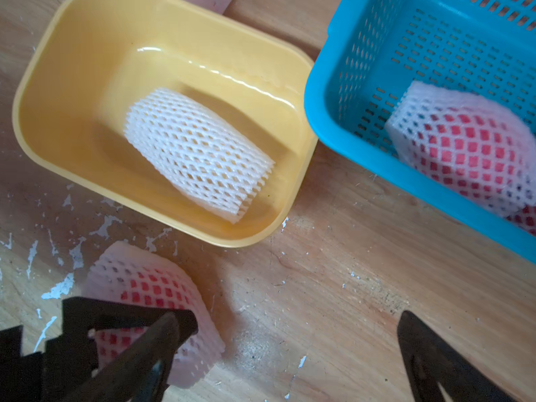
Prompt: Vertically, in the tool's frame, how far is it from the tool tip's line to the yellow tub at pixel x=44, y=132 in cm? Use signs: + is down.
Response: -4.6

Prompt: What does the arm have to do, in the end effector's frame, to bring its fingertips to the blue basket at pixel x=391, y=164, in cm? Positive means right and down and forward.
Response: [+6.1, -4.3, +6.8]

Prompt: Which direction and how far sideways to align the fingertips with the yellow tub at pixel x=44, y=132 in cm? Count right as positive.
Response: -21.6

